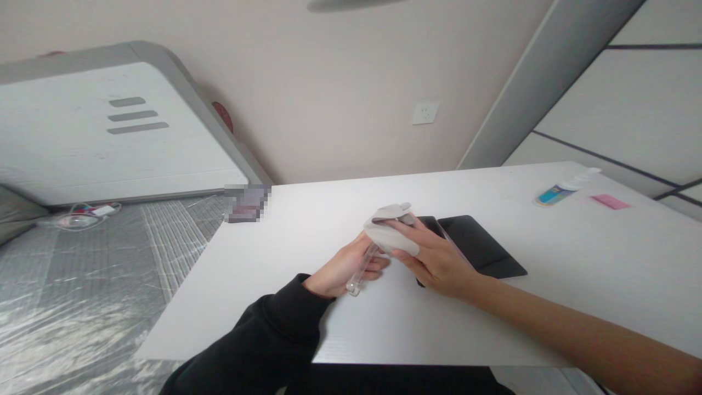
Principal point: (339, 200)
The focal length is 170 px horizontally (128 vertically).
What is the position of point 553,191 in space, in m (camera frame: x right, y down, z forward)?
(0.396, -0.023, 0.322)

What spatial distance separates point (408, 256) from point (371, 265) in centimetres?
7.1

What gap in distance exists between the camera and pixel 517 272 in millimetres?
258

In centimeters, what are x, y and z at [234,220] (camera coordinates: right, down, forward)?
(-25.3, 6.4, 41.7)

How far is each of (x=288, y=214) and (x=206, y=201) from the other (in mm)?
593

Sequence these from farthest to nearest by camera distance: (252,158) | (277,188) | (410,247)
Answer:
(252,158), (277,188), (410,247)

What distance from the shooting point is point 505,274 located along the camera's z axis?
25.8 cm

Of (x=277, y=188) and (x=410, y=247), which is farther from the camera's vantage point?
(x=277, y=188)

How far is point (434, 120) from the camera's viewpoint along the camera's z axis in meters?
0.725

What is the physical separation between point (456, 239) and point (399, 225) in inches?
6.17

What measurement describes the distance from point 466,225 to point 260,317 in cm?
37.5

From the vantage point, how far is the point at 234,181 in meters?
0.767

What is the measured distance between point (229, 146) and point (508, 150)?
3.425 ft

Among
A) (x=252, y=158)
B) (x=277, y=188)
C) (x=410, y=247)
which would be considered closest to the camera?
(x=410, y=247)

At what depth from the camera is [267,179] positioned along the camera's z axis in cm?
84.1

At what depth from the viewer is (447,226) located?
1.098ft

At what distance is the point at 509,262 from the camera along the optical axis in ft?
0.895

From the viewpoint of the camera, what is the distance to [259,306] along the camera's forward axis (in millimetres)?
219

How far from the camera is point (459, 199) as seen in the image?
1.314ft

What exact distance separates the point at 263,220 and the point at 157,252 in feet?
1.692

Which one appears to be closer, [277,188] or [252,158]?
[277,188]

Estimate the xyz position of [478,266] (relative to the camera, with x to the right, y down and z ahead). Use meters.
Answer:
(0.217, 0.137, 0.273)
